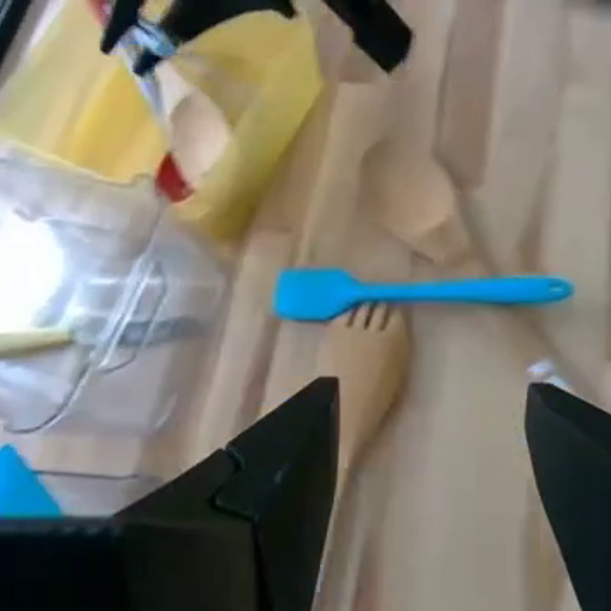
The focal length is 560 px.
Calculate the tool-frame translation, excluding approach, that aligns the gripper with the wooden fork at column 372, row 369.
Go 1.5 cm to the left and 10.8 cm down.

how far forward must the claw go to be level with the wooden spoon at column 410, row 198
32.3 cm ahead.

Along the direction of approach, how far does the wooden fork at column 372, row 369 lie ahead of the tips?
Roughly 24.5 cm.

